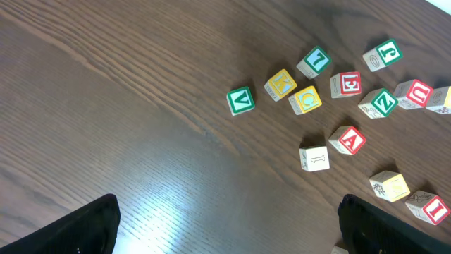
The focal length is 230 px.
[INFO] the green-marked cube located at <240, 101> approach depth from the jaw tips: 21.9 centimetres
[INFO] forward TCP travel left to the pale block located at <313, 154>: 18.8 centimetres
